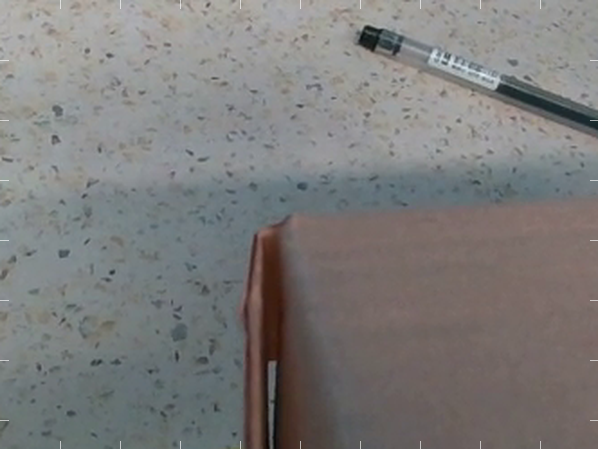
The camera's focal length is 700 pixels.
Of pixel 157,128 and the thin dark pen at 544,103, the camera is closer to pixel 157,128.
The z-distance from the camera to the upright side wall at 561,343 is 5.8 centimetres.
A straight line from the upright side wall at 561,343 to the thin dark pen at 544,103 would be 21.5 centimetres long.
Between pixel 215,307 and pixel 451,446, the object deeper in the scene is pixel 215,307.
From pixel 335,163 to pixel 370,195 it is 1.6 centimetres.
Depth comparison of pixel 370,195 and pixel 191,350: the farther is pixel 370,195.
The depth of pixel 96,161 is 20.9 centimetres.
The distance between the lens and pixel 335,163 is 22.7 centimetres.
